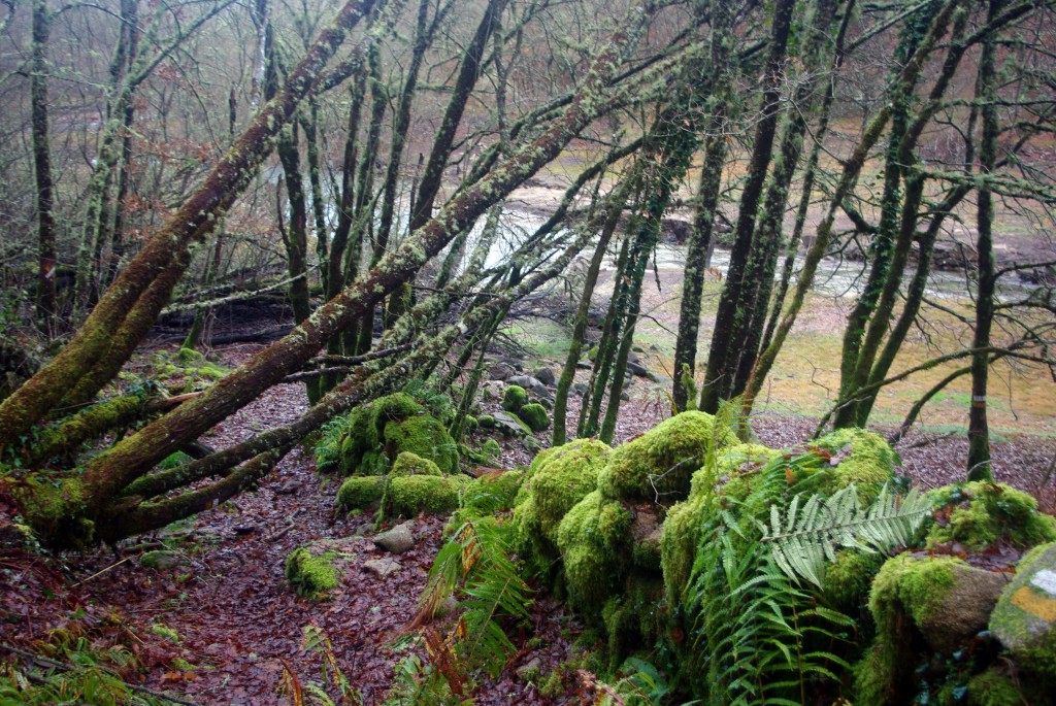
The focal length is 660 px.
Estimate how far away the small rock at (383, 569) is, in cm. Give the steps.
Opposite edges: (363, 568), (400, 564)
Real size ~ 34.5 cm
Size in pixels = sqrt((400 - 363)**2 + (568 - 564)**2) = 37 px
Depth = focal length * real size / size in pixels = 660 * 34.5 / 37 = 615.4 cm
